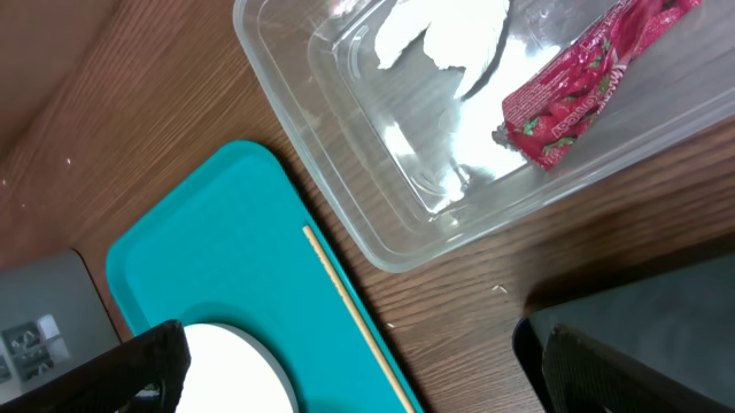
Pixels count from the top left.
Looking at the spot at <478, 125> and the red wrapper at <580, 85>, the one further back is the spot at <478, 125>.
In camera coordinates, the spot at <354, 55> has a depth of 11.6 in.
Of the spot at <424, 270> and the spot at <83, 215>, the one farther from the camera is the spot at <83, 215>.
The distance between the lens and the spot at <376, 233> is 10.9 in.
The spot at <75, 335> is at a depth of 17.8 in.
